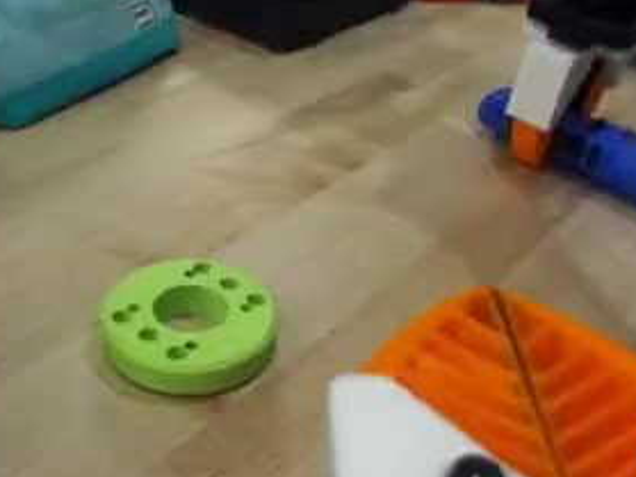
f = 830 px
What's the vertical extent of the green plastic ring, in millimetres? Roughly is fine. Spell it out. Twenty-two millimetres.
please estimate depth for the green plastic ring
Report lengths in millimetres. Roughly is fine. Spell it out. Four hundred thirty-one millimetres.
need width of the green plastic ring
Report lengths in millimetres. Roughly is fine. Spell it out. Eighty-five millimetres.
